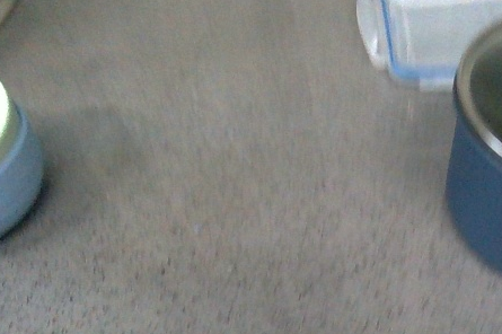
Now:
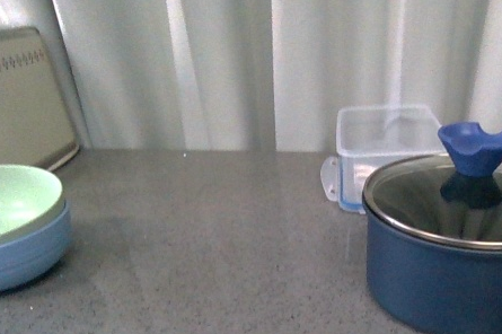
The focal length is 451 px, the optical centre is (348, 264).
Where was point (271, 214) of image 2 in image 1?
[299, 92]
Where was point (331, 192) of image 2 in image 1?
[376, 50]
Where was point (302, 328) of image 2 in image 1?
[373, 288]
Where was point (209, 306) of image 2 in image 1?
[246, 255]
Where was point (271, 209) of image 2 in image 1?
[297, 82]
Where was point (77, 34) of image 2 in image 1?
out of view
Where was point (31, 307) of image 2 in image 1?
[22, 268]
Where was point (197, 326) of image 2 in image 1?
[238, 290]
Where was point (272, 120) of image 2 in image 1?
out of view
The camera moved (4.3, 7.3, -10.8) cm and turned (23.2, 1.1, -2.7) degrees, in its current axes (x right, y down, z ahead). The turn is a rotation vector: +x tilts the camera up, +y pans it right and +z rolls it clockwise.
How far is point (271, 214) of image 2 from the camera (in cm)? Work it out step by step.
In image 1: (299, 92)
Lens distortion: small
Corrected for the turn = (299, 92) rotated by (-23.2, -1.1, 2.7) degrees = (297, 280)
Disparity in y = 280 − 214 = 66 px
Pixels from centre = 280 − 264 = 16 px
Depth = (focal length × move down − pixels from centre × move ahead) / disparity = (451 × 7.3 − 16 × (-10.8)) / 66 = (3292.3 − (-172.8)) / 66 = 3465.1 / 66 = 52.5 cm
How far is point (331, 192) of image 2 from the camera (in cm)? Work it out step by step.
In image 1: (376, 50)
Lens distortion: small
Corrected for the turn = (376, 50) rotated by (-23.2, -1.1, 2.7) degrees = (370, 248)
Disparity in y = 248 − 192 = 56 px
Pixels from centre = 248 − 264 = -16 px
Depth = (focal length × move down − pixels from centre × move ahead) / disparity = (451 × 7.3 − (-16) × (-10.8)) / 56 = (3292.3 − 172.8) / 56 = 3119.5 / 56 = 55.7 cm
